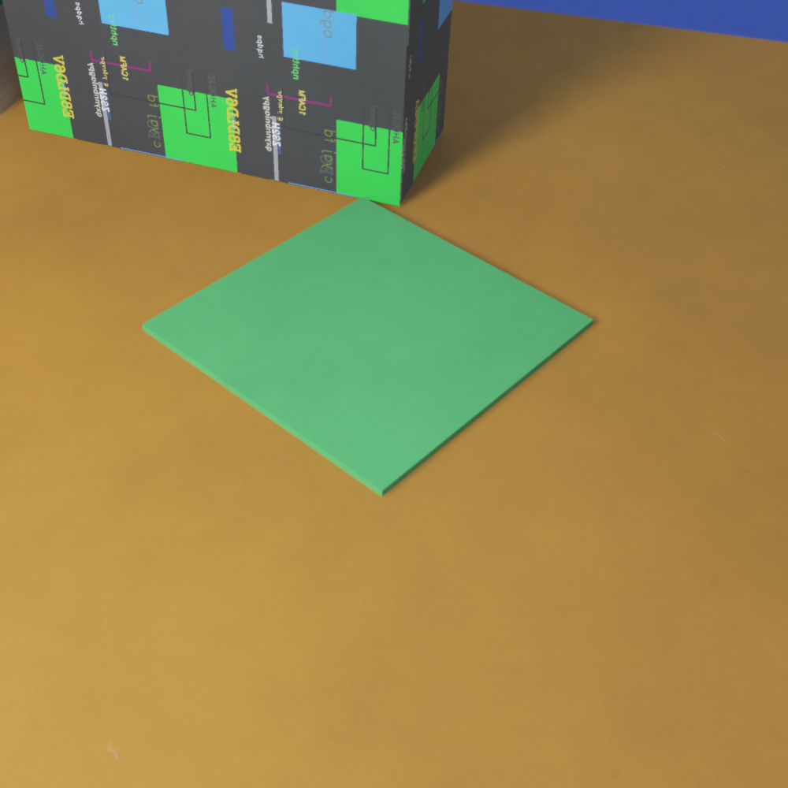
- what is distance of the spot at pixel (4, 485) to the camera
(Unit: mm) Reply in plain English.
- 310 millimeters, roughly.
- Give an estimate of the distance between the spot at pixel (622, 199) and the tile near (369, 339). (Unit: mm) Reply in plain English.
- Looks like 133 millimeters.
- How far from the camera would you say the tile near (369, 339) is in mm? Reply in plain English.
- It's 358 millimeters away.
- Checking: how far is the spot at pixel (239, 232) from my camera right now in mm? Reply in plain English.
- Maybe 403 millimeters.
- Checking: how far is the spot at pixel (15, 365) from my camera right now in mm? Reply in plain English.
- Estimated at 347 millimeters.
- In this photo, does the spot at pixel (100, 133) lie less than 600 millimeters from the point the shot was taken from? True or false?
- True
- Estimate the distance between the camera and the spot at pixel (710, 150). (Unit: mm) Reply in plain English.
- About 458 millimeters.
